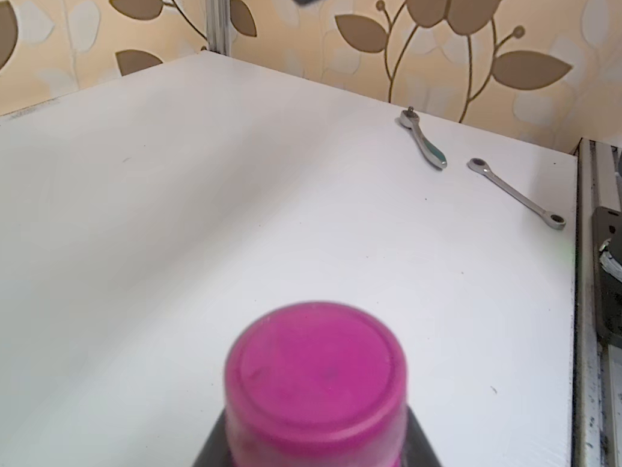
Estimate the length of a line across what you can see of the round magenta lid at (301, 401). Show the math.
True span ≈ 3.2 cm
Edges: (226, 401), (405, 401)
Span in the image = 405 − 226 = 179 px
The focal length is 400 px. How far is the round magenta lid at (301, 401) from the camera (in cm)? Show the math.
Depth = focal length × true span / span in the image = 400 × 3.2 / 179 = 7.2 cm
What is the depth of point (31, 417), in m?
0.241
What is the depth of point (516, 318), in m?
0.331
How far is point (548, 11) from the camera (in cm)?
58.6
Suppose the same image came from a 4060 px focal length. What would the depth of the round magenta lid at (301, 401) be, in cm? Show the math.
Depth = focal length × true span / span in the image = 4060 × 3.2 / 179 = 72.6 cm
